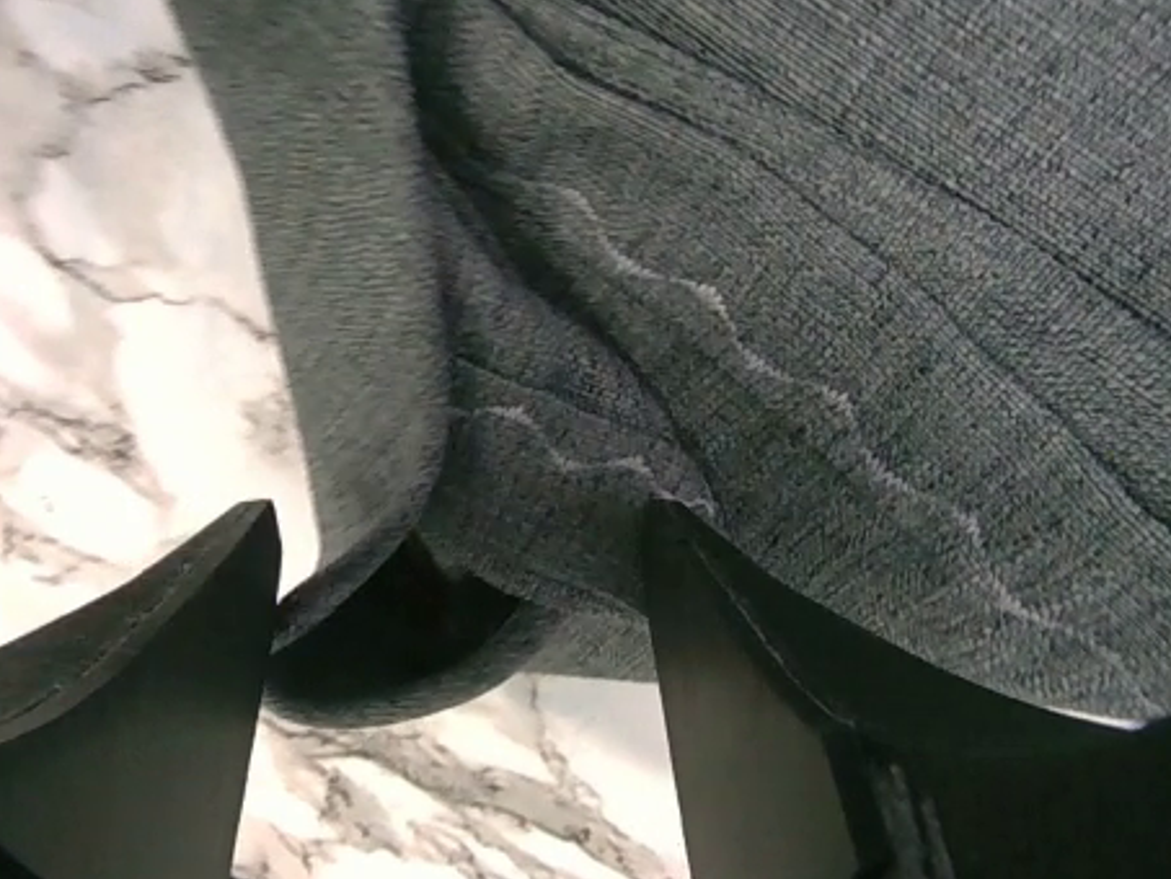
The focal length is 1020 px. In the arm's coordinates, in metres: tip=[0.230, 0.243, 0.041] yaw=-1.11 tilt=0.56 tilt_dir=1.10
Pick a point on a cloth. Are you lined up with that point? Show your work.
Cloth: at (812, 156)
Going straight down, the gripper lands at: (464, 520)
Offset right in the picture ≈ 0.041 m
Offset up in the picture ≈ 0.052 m
Picture right, in the arm's axes = (cos(yaw), sin(yaw)) = (cos(-1.11), sin(-1.11)) = (0.445, -0.896)
Picture up, in the arm's axes = (-sin(yaw), cos(yaw)) = (0.896, 0.445)
Move = offset right × picture right + offset up × picture up = 0.041 × (0.445, -0.896) + 0.052 × (0.896, 0.445) = (0.065, -0.014) m
Target = tip + move = (0.230, 0.243) + (0.065, -0.014) = (0.295, 0.229) m
Length of the move = √(0.065² + (-0.014)²) = 0.066 m
Lined up (within 0.02 m)? 0.066 ≥ 0.02, so no
